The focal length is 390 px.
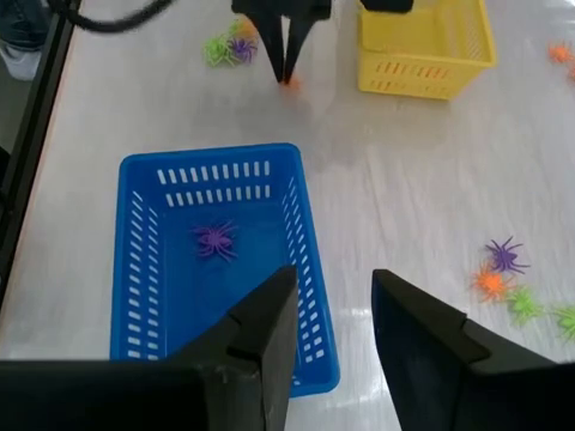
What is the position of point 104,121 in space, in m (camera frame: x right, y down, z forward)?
(-0.154, -0.080, 0.333)

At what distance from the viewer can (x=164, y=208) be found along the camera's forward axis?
284mm

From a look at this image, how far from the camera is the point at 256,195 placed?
0.953ft

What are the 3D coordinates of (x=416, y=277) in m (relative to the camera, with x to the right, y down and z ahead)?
(0.095, 0.045, 0.281)

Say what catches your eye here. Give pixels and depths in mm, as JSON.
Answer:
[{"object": "blue basket", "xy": [217, 258], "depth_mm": 278}]

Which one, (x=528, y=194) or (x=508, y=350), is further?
(x=528, y=194)

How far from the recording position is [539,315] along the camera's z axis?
0.271 metres

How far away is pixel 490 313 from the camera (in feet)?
0.887

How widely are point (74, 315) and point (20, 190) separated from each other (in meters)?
0.112

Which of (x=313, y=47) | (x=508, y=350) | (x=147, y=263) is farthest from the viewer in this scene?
(x=313, y=47)

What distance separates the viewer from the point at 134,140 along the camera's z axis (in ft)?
1.066

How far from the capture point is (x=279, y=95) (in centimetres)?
35.5

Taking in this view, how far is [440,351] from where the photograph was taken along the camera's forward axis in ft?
0.202

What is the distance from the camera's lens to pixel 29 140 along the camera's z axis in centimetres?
31.9

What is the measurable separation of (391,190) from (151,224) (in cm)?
18.5

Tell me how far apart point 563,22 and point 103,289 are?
538 millimetres

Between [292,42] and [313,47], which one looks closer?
[292,42]

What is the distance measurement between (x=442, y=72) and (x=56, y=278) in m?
0.334
